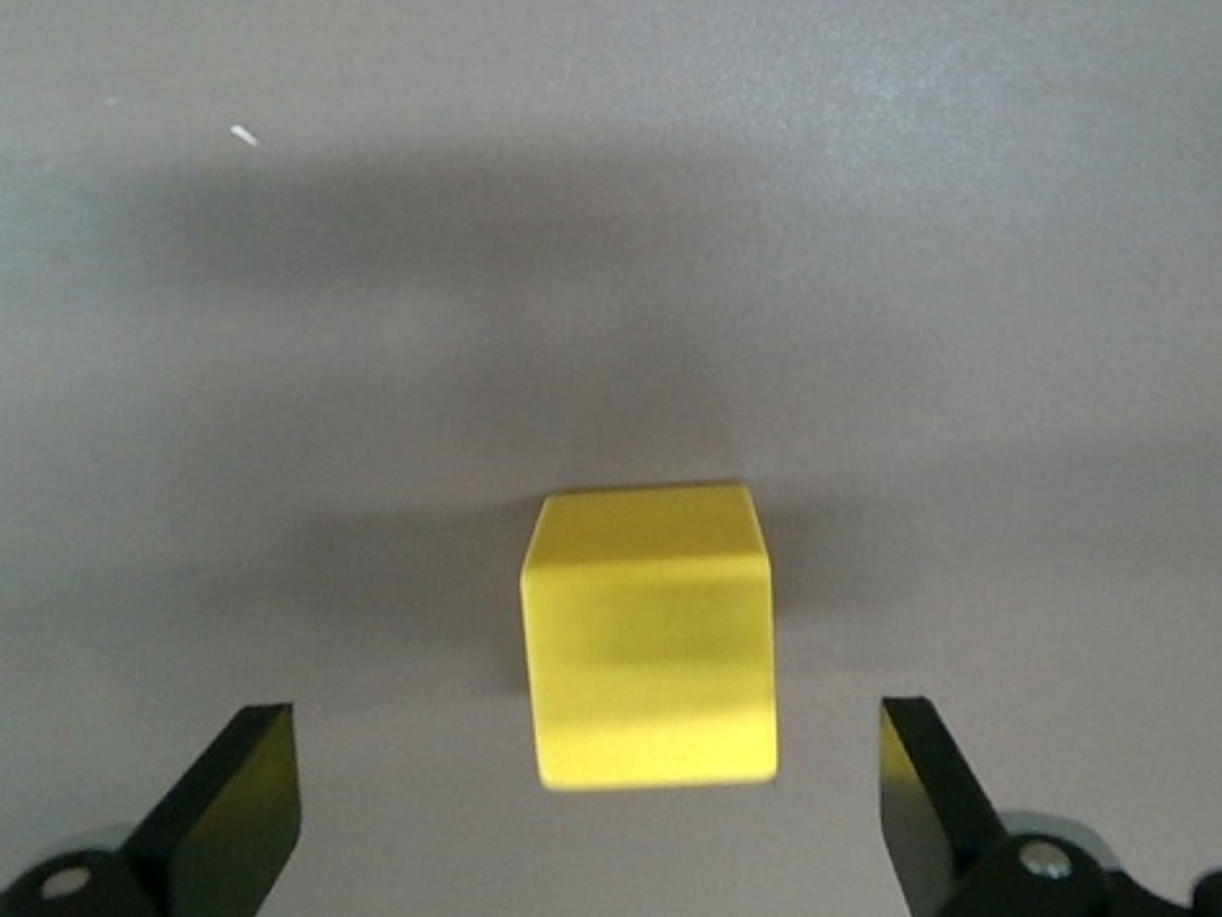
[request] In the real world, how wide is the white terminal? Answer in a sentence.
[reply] No white terminal in view, so I can't say.
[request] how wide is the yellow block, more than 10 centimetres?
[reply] No
